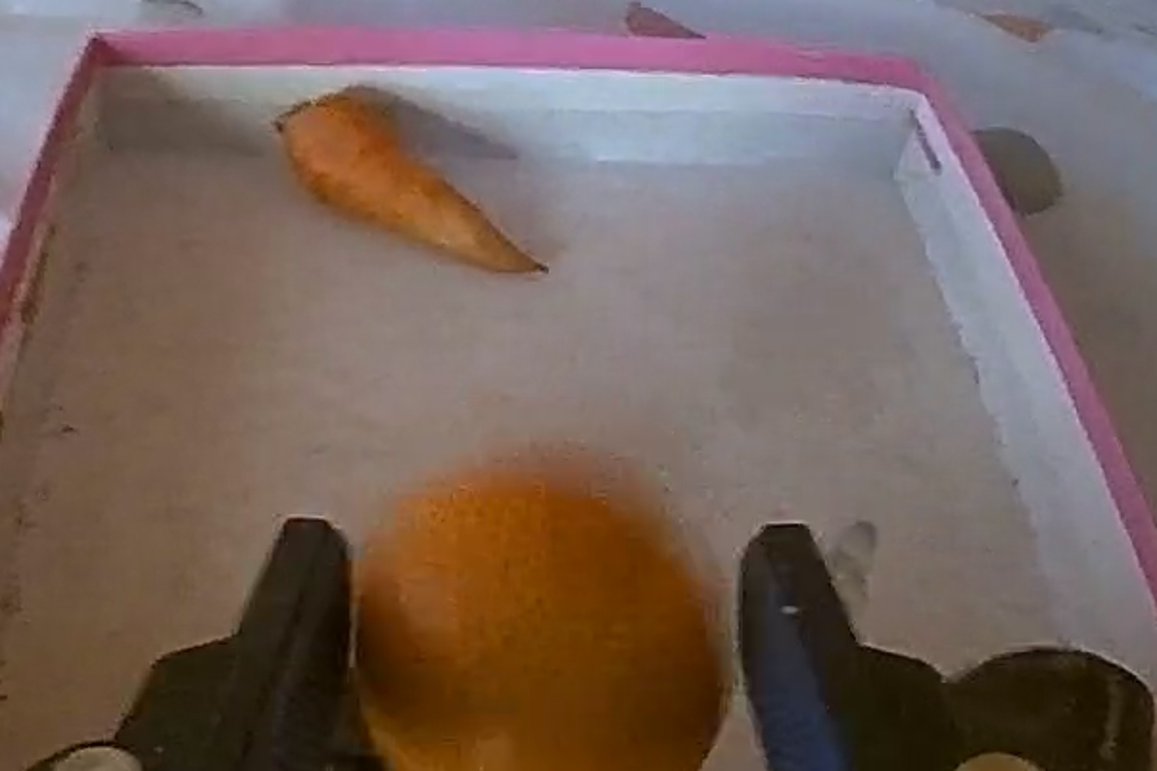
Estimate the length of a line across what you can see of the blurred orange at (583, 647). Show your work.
Real span ≈ 3.2 cm
Endpoints: (355, 647), (720, 647)
Span in pixels = 720 - 355 = 365 px
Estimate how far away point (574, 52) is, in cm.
25.4
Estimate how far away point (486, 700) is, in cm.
9.2
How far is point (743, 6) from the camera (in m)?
0.298
